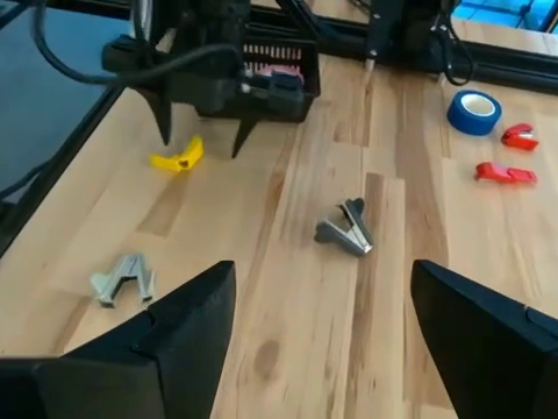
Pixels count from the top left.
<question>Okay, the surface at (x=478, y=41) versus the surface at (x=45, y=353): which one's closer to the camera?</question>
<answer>The surface at (x=45, y=353).</answer>
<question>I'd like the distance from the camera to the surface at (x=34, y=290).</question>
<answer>32.9 centimeters.</answer>
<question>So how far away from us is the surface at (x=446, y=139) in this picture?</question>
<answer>46.6 centimeters.</answer>
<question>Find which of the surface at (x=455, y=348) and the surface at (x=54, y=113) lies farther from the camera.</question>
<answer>The surface at (x=54, y=113).</answer>
